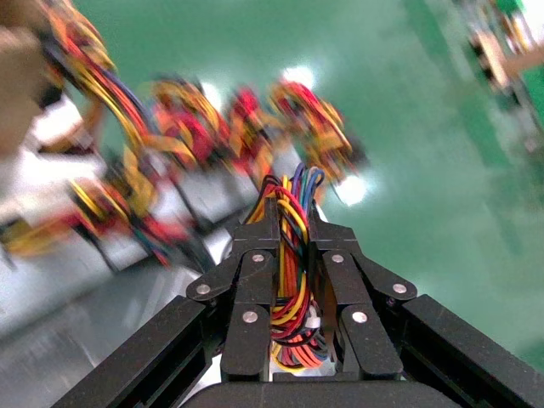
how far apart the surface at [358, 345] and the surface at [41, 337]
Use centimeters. That's roughly 35.6 centimeters.
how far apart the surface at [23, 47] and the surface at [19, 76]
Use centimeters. That's roughly 4.3 centimeters.
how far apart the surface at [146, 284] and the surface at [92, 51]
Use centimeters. That's roughly 22.5 centimeters.
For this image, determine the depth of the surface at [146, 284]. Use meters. Maybe 0.383 meters.
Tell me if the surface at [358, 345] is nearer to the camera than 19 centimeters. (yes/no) yes
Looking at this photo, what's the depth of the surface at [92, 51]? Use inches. Looks like 11.3 inches.
